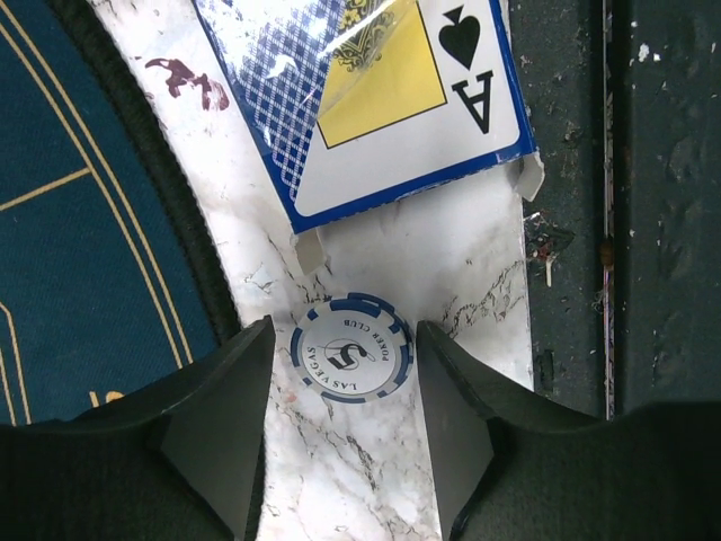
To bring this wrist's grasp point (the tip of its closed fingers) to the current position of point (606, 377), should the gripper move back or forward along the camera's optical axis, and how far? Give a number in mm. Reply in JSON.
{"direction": "forward", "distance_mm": 19}

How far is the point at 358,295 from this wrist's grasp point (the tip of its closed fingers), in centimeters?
1.3

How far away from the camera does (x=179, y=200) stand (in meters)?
0.138

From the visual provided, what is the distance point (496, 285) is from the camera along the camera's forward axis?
0.469 feet

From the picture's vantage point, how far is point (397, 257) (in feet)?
0.467

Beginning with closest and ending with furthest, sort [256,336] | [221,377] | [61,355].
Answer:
[221,377] < [256,336] < [61,355]

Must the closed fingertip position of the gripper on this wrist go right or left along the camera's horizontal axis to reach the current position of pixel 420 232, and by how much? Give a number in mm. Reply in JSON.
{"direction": "right", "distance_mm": 24}

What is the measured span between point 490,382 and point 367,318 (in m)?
0.062

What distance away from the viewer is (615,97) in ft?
0.404

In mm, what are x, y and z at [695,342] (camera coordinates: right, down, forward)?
(109, 22, 144)

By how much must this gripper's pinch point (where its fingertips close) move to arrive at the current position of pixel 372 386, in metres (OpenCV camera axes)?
(0.010, 0.020, 0.006)

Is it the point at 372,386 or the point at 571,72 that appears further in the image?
the point at 372,386

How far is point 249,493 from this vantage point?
0.115 metres

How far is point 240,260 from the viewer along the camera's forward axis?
0.149 m

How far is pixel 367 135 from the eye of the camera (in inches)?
4.30

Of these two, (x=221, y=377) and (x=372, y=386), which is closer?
(x=221, y=377)

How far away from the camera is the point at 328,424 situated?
6.81 inches

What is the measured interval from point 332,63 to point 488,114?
0.126 feet

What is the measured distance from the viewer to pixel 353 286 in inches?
5.84

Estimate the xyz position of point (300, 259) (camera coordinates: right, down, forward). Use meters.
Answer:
(-0.018, -0.005, 0.127)

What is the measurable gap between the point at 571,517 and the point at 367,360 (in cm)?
10.7

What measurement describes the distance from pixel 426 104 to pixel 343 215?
3.5 cm

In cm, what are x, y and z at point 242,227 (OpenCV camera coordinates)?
(-4.0, -1.6, 14.4)

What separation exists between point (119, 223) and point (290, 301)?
61 mm

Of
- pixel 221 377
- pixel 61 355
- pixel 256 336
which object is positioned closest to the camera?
pixel 221 377

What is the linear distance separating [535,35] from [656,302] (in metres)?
0.091
